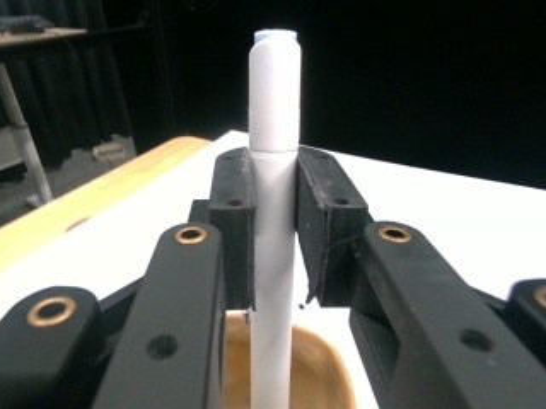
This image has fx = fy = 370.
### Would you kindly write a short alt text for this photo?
A black robotic gripper holds a slim white pen-like object upright above a white tabletop.

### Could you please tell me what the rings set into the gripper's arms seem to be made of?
They seem to be made of a brass-coloured metal.

### How far is the surface at (x=405, y=57) from where the picture was taken? A rough figure will do. Use a full sentence.
The distance between the lens and the surface at (x=405, y=57) is 82 cm.

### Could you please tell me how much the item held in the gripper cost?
Sorry, the photo can't show its price.

### which one closer to camera, the white marker near (x=273, y=196) or the spot near (x=321, y=367)? Use a full sentence.
Between the white marker near (x=273, y=196) and the spot near (x=321, y=367), the lens is nearest to the white marker.

